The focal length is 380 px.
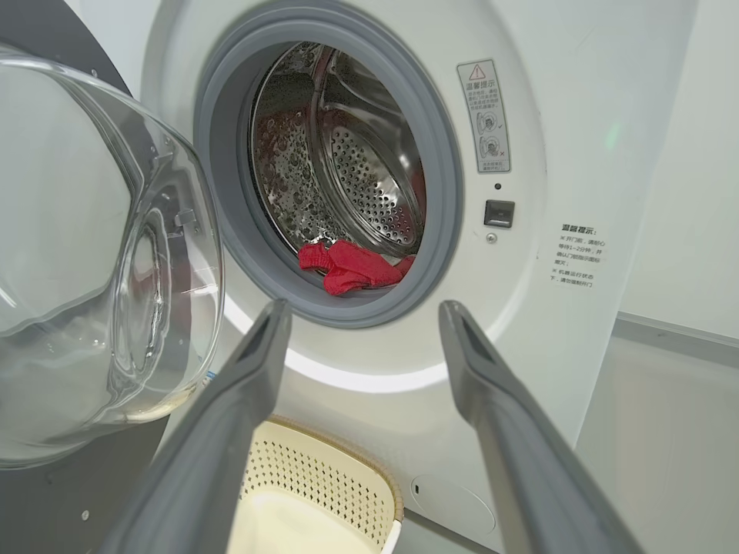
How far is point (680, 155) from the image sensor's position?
2.289 ft

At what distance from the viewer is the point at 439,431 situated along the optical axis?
1.330ft

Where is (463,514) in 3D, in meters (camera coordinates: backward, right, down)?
(-0.449, 0.116, 0.295)

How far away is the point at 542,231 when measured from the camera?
281 millimetres

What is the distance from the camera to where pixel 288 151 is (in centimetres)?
71.7

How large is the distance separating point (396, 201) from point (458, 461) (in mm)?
483

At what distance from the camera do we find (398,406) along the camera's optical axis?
0.421 metres

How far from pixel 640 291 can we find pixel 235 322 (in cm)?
81.4

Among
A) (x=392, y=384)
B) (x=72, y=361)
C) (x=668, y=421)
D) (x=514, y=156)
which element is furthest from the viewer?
(x=668, y=421)

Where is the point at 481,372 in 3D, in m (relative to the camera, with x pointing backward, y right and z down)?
(-0.085, 0.025, 0.022)

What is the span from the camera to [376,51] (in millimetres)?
312

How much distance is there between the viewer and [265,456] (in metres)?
0.533

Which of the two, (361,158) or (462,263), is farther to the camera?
(361,158)

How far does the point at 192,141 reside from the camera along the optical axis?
44.7 centimetres

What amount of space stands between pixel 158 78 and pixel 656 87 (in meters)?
0.470

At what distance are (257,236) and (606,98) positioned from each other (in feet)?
1.361

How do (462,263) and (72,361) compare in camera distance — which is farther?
(462,263)

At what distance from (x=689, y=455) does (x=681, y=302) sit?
0.321 metres

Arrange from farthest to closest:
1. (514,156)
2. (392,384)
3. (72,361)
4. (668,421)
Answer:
(668,421) → (392,384) → (514,156) → (72,361)

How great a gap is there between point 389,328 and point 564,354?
17.0 centimetres

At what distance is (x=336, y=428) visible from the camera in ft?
1.629

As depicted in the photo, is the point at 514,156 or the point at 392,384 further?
the point at 392,384

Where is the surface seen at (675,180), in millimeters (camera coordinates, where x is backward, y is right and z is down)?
(-713, 557, -176)
